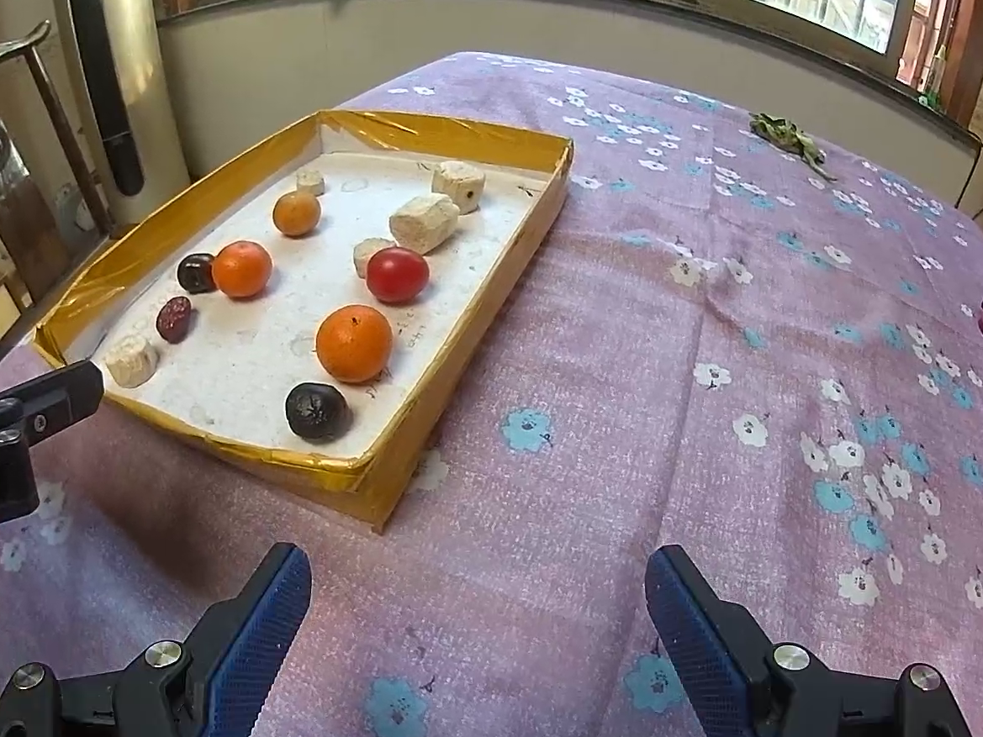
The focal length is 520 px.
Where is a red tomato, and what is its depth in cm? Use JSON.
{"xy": [399, 274], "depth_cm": 25.7}
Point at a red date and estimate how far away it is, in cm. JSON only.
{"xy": [175, 320], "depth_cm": 24.6}
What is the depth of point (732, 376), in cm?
24.6
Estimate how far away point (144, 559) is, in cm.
17.1
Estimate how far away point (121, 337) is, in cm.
25.6
